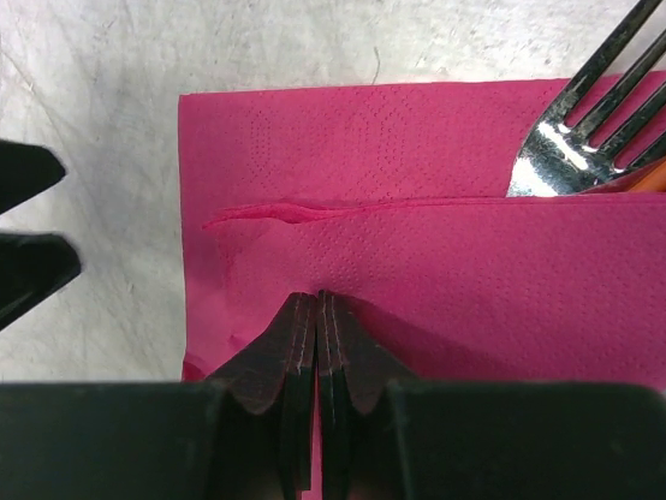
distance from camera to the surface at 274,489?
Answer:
6 cm
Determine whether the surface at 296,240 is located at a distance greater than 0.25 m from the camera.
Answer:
no
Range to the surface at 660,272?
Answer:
10 cm
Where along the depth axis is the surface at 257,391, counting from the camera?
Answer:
7 cm
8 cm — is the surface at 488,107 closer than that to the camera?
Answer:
no
